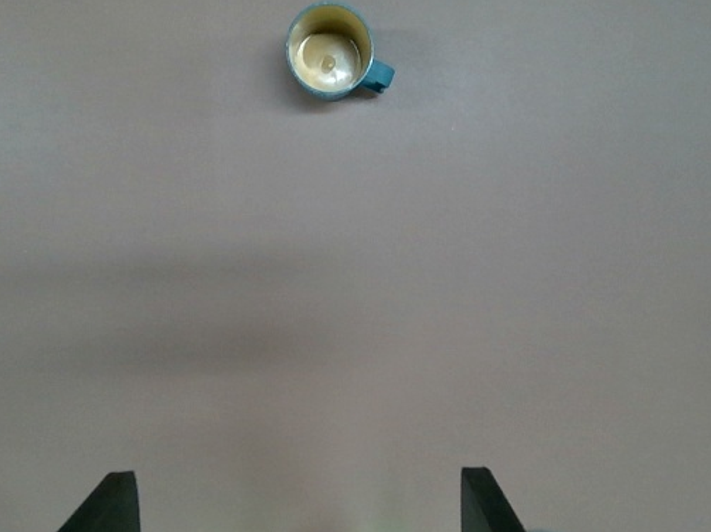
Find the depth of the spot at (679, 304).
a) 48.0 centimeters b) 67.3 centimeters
b) 67.3 centimeters
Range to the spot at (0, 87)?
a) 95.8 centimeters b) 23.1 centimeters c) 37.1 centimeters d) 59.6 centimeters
d) 59.6 centimeters
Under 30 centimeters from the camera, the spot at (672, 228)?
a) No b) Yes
a) No
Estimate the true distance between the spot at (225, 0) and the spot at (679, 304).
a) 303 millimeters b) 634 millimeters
b) 634 millimeters
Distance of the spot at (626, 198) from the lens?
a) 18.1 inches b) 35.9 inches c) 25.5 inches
c) 25.5 inches
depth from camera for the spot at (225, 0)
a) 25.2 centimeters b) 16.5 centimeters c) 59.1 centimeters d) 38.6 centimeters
c) 59.1 centimeters
